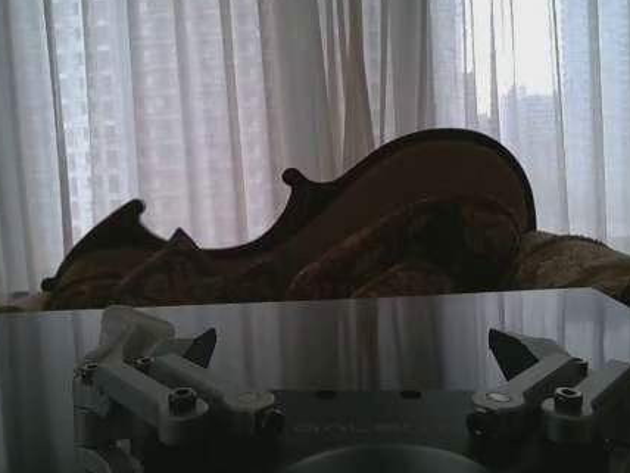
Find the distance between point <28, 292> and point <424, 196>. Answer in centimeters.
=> 186.9
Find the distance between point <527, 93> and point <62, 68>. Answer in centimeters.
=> 204.1
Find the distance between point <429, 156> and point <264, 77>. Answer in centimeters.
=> 96.1
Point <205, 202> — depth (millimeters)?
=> 2549
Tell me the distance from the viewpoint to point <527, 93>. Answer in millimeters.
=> 2449
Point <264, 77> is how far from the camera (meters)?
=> 2.469
